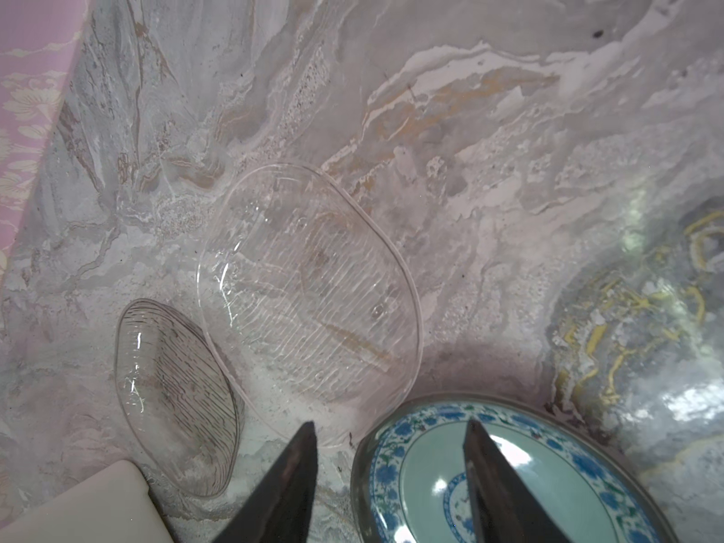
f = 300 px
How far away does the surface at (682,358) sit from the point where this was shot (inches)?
approximately 4.2 in
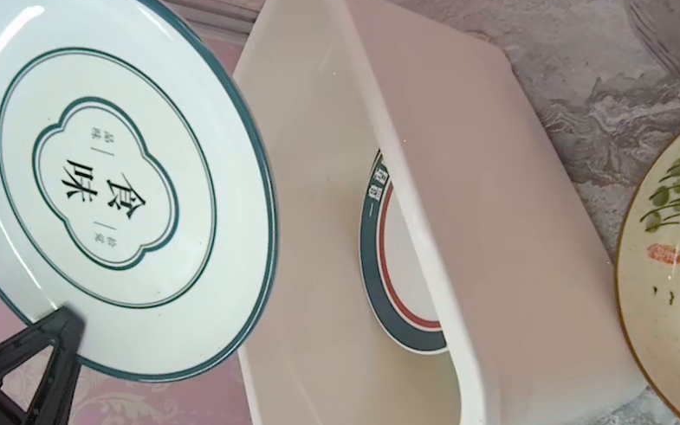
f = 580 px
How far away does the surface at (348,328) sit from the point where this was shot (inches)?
approximately 19.7 in
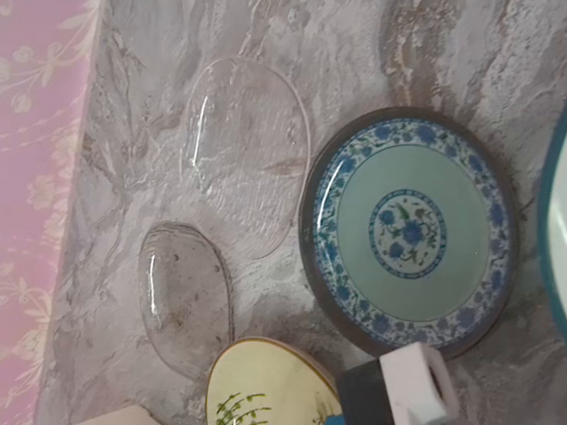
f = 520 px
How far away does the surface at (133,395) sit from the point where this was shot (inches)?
approximately 24.4 in
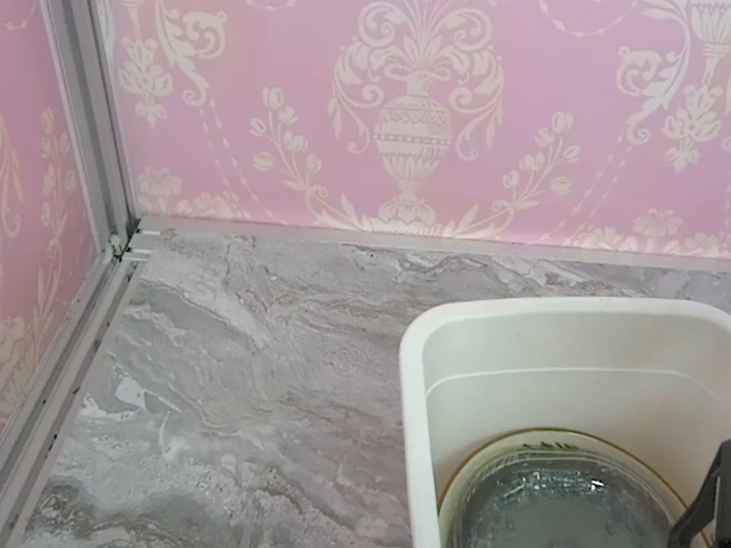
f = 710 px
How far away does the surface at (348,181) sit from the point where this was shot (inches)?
approximately 30.5 in
